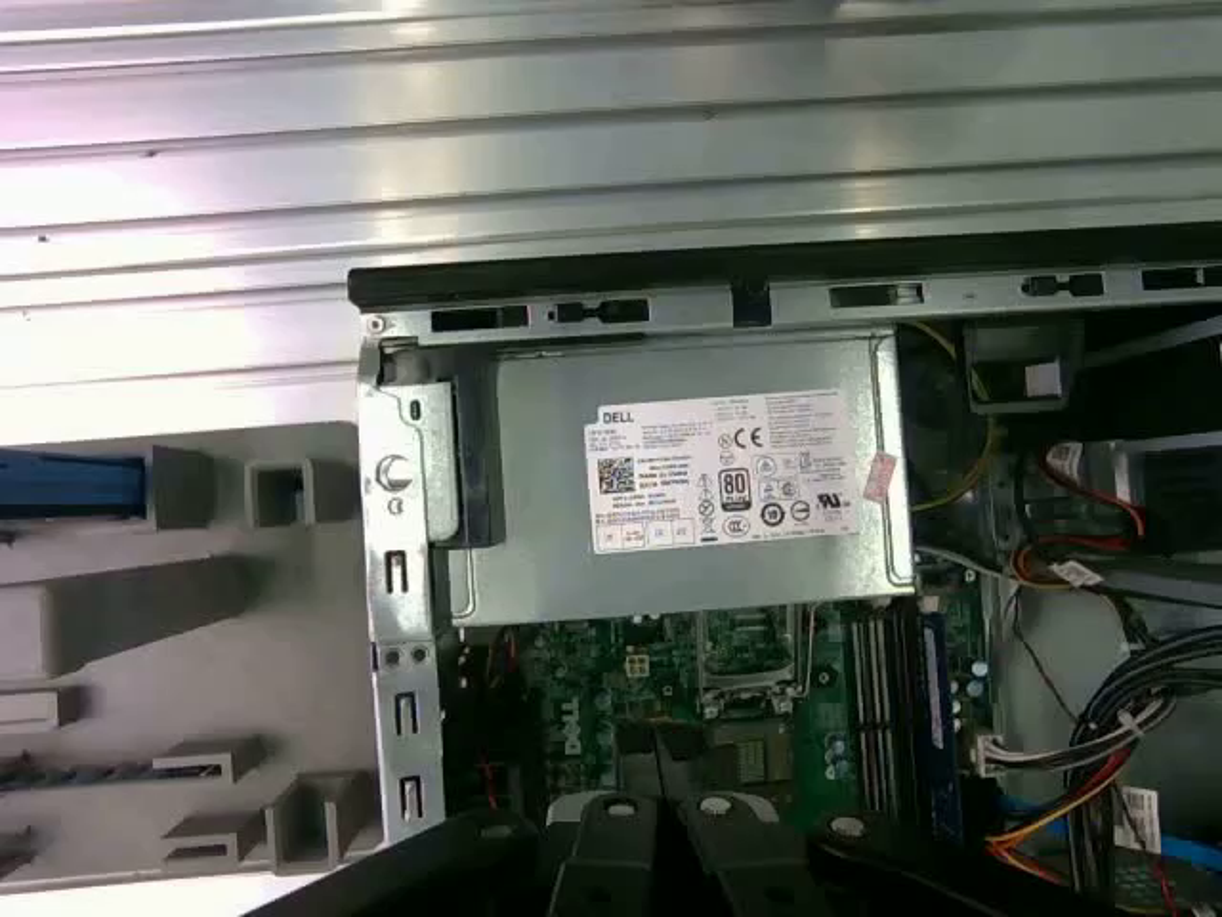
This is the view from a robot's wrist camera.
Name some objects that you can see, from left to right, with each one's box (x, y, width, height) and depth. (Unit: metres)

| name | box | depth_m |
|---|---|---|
| blue plastic part | [0, 449, 147, 71] | 0.267 |
| green motherboard | [519, 583, 472, 244] | 0.353 |
| black cable bundle | [1065, 627, 157, 273] | 0.303 |

